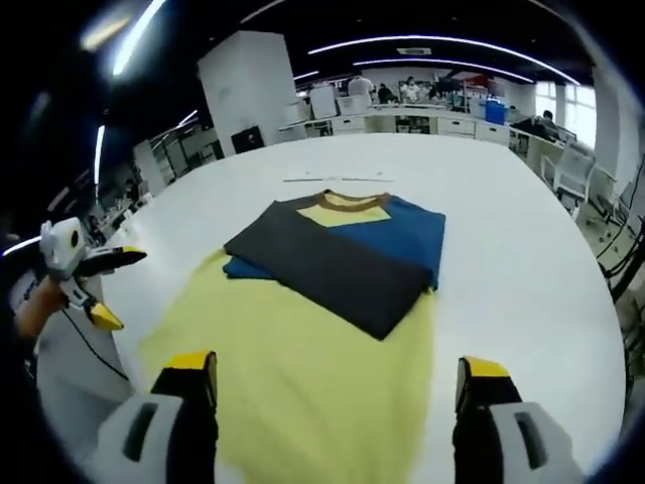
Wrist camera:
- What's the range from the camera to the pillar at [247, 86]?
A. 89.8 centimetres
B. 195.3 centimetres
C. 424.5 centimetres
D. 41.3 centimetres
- B.
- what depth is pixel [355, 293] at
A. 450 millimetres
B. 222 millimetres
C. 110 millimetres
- B.
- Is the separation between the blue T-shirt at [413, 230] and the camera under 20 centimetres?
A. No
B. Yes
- A.
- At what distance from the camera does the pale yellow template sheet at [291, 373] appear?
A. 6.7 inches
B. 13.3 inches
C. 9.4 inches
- A.
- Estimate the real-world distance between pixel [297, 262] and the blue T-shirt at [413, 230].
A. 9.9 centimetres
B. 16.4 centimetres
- B.
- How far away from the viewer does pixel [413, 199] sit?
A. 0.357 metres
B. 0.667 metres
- A.
